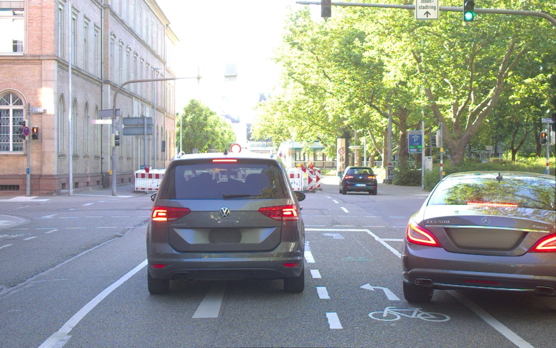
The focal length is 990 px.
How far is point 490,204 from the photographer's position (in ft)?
37.3

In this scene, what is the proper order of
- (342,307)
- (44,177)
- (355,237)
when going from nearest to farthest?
(342,307) < (355,237) < (44,177)

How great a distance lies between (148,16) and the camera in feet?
227

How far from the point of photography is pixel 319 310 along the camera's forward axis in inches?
401

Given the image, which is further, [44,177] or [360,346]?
[44,177]

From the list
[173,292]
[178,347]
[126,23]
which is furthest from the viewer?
[126,23]

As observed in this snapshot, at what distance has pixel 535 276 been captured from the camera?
9.15 metres

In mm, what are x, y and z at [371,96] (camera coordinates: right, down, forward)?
(6586, -5045, 68459)

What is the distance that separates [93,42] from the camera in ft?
167

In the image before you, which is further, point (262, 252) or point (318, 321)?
point (262, 252)

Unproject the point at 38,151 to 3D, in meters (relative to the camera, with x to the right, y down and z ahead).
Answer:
(-10.29, -0.82, 42.93)

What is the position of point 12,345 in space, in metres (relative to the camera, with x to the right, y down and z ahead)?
(-2.24, 1.47, 8.42)

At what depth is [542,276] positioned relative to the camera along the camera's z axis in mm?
9133

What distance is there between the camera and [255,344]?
837 cm

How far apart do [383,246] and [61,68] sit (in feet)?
91.9

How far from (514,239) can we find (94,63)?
144 feet

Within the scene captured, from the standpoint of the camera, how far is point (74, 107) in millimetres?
45592

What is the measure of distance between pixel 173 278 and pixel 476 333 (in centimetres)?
333

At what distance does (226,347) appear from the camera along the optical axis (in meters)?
8.16

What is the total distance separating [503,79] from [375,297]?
5011 centimetres

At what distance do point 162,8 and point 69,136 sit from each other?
32.9 meters

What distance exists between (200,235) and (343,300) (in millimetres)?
1703

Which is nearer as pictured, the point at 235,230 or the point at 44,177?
the point at 235,230
